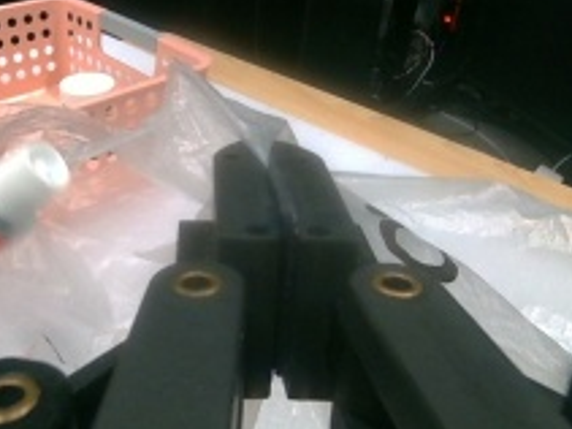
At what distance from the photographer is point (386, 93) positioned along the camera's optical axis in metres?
1.969

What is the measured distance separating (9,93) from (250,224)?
0.488 metres

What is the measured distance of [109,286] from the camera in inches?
12.55

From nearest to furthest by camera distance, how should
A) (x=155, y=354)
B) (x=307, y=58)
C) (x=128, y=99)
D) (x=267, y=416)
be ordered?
(x=155, y=354) < (x=267, y=416) < (x=128, y=99) < (x=307, y=58)

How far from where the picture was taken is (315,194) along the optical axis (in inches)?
3.61

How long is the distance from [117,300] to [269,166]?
0.232 m

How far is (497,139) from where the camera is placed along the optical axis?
1.865m

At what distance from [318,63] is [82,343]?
1482 millimetres

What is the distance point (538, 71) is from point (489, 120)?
0.222 metres

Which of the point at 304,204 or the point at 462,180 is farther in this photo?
the point at 462,180

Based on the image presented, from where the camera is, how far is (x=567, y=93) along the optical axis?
1692 mm

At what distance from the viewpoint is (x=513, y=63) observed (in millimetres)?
1815

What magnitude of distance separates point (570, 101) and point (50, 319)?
169.1 cm

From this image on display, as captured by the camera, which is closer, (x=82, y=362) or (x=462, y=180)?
(x=82, y=362)

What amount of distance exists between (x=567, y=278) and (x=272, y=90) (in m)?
0.328

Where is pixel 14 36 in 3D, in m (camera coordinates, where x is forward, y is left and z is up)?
(0.488, 0.240, 0.157)

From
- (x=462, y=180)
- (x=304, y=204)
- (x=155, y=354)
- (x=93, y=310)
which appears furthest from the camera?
(x=462, y=180)

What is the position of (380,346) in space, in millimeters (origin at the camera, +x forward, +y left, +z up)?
(64, -10, -14)

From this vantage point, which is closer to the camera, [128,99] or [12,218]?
[12,218]

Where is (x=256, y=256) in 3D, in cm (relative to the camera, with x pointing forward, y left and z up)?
(8.0, 0.4, -0.6)

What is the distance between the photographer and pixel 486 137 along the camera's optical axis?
1.869m

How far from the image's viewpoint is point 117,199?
14.76 inches

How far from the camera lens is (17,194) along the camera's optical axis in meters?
0.142
